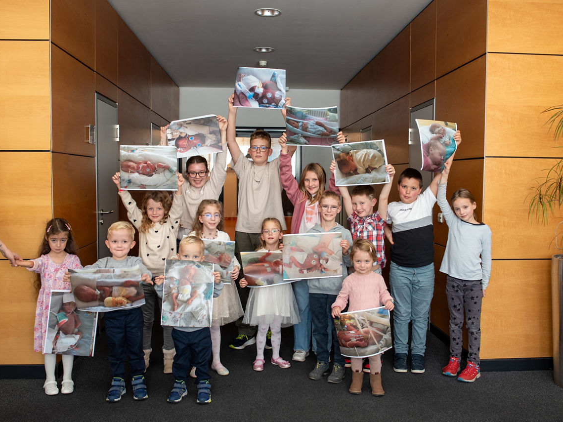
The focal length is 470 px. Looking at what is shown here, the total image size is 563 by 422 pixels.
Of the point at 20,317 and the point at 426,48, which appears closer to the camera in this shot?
the point at 20,317

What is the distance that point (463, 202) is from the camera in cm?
325

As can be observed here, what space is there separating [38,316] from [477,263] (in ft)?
9.71

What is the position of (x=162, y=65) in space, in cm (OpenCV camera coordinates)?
(-172, -209, 677)

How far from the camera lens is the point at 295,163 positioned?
28.8ft

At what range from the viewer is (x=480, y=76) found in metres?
3.41

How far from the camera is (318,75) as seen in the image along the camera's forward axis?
7.42 meters

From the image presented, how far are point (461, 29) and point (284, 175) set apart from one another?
5.92 feet

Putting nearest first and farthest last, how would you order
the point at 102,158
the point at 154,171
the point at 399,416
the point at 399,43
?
1. the point at 399,416
2. the point at 154,171
3. the point at 102,158
4. the point at 399,43

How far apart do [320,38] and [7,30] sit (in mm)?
3352

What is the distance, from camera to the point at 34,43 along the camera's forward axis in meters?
3.11

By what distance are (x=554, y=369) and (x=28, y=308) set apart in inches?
144

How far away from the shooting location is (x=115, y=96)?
181 inches

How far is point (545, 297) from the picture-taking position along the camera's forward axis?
3501 mm

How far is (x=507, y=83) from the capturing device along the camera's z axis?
336cm

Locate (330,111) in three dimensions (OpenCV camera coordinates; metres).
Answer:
(0.36, -0.73, 3.49)

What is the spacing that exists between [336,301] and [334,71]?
16.3 feet

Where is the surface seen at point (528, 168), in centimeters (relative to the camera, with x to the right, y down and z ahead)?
(177, -30, 341)

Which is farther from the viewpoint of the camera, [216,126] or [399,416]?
[216,126]

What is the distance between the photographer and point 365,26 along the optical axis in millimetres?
5047

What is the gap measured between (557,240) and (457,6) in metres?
1.97

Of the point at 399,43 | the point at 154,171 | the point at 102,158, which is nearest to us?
the point at 154,171

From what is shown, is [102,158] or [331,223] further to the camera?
[102,158]
